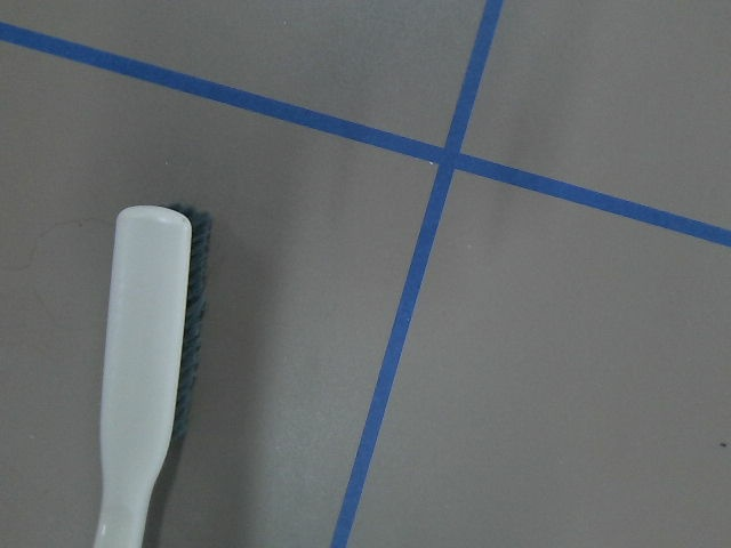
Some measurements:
Tell me the distance between the camera and the point at column 33, row 440. Measure in millimeters.
Answer:
332
camera to the point at column 377, row 200 distance pls
Measure in millimeters.
Answer:
325
If I drew a straight line from the point at column 417, row 391 to the point at column 33, row 440, how long would it be, in millimeters?
Answer:
244
depth of the point at column 59, row 184
Measure in millimeters.
Answer:
317
What's the depth to the point at column 176, row 88, in millimeters?
Answer:
314
What depth does the camera see the point at column 417, row 391 at, in millimeters?
Answer:
338
Calculate the distance from the point at column 377, row 200 to the point at column 176, row 88. Measure in millimeters.
Answer:
137
Estimate the distance between the camera and the point at column 511, row 109. Measure in millimeters.
Answer:
323
